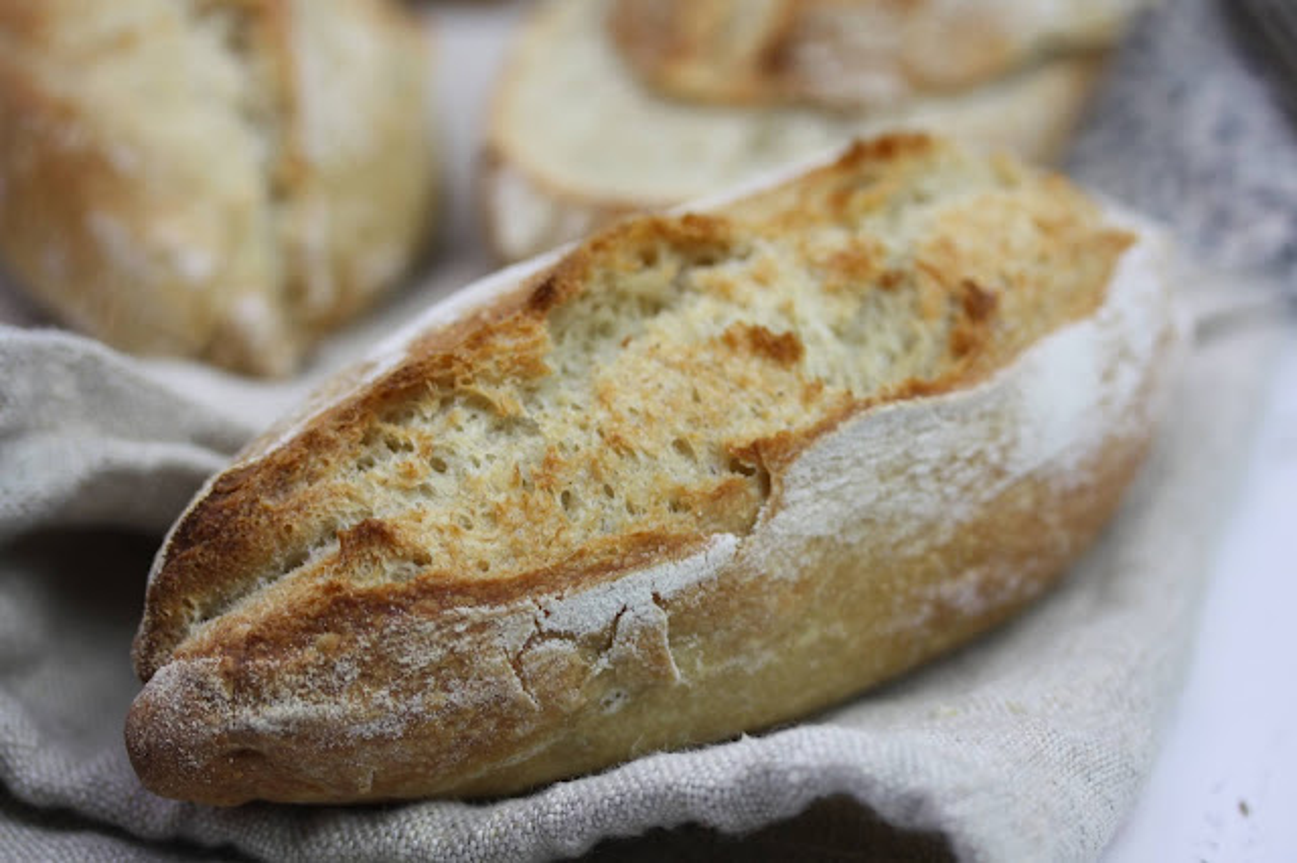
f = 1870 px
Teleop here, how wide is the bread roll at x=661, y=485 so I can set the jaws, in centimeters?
6.8cm

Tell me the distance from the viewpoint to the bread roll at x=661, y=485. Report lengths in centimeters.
24.3cm

